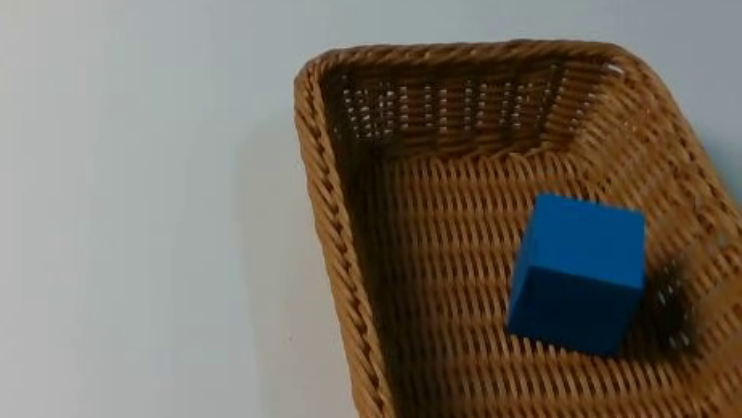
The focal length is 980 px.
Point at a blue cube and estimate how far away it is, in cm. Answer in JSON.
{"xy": [577, 272], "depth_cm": 44.0}
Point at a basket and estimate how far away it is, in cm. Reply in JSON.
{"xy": [333, 232], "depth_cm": 45.5}
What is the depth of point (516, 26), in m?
0.673
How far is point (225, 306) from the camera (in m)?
0.502
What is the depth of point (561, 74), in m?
0.551
